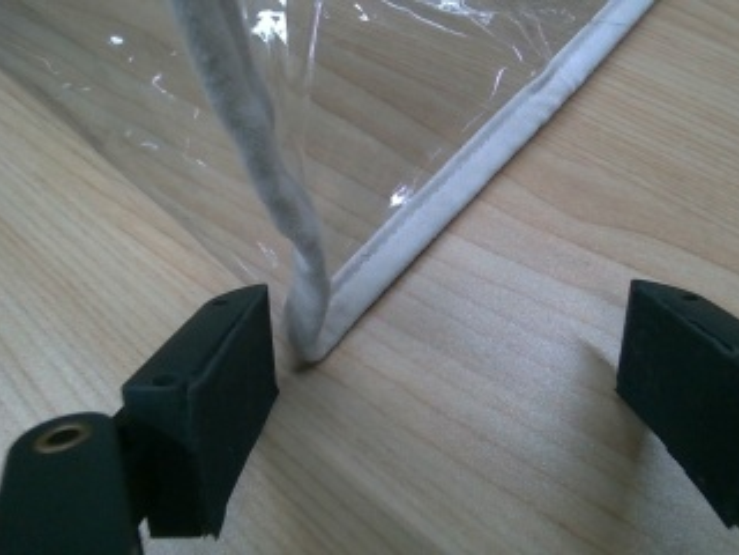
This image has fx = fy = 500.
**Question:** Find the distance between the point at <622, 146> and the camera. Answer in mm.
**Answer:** About 133 millimetres.

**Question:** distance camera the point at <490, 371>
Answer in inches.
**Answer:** Roughly 4.1 inches from the viewpoint.

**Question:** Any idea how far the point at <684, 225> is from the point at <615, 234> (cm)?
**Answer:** I get 1.8 centimetres.

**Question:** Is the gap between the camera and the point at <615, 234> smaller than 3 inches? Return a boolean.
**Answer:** False

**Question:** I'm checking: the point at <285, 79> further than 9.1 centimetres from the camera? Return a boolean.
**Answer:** True

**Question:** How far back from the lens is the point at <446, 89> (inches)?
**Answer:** Its depth is about 5.7 inches.

